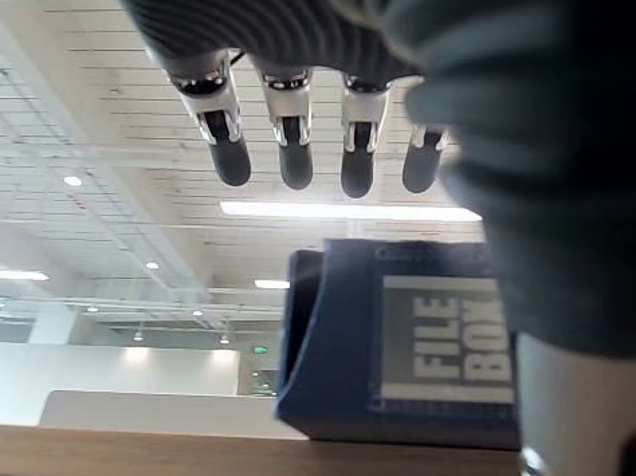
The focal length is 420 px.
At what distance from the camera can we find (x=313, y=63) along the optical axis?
9.1cm

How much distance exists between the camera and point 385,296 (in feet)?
0.545

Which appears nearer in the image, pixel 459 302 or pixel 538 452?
pixel 538 452

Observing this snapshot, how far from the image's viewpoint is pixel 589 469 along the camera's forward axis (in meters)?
0.065

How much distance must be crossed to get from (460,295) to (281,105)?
0.106 meters

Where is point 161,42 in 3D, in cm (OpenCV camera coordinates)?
(-3.3, -4.2, 9.4)

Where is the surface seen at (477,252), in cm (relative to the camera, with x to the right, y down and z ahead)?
(6.5, 0.6, 17.3)

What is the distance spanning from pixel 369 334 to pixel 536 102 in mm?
120

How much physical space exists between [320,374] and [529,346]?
9.7 centimetres

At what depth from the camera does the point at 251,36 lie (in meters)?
0.086

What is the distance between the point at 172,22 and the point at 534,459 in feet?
0.349

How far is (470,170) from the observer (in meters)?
0.062

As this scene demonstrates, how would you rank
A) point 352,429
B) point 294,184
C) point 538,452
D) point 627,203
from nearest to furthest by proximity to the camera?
point 627,203 → point 538,452 → point 352,429 → point 294,184

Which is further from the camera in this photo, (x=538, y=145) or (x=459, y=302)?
(x=459, y=302)

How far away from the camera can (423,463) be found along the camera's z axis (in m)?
0.162

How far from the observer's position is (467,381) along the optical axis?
14.9 centimetres

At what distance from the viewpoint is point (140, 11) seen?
8.5cm

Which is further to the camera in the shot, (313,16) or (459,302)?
(459,302)

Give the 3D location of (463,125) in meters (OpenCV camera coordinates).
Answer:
(0.020, -0.015, 0.060)

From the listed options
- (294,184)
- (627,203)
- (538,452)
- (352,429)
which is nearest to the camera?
(627,203)

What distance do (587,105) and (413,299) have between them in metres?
0.123

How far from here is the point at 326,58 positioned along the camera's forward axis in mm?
90
